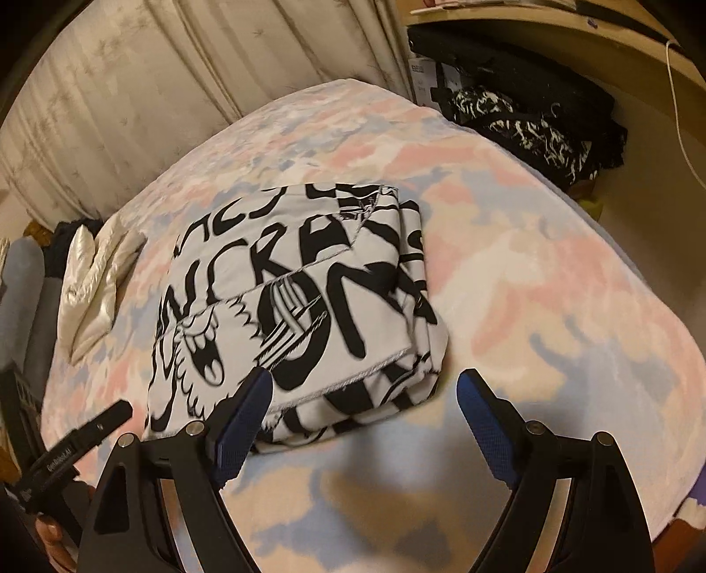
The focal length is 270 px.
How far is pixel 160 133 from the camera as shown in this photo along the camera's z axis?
95.4 centimetres

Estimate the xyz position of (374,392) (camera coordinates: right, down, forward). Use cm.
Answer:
(0.9, 5.9, 16.2)

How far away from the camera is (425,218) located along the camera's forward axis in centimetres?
27.0

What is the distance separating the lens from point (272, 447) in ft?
0.58

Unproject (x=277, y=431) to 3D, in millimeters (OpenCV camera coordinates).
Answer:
(-57, 93, 166)

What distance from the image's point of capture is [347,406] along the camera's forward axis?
0.16 metres

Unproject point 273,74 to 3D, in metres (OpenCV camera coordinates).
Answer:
(-0.436, -1.123, 0.978)

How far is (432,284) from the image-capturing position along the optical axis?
230mm

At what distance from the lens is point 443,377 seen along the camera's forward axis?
186mm

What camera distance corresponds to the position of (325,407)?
164 mm

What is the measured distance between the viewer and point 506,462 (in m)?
0.06

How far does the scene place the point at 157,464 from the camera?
5.0 cm
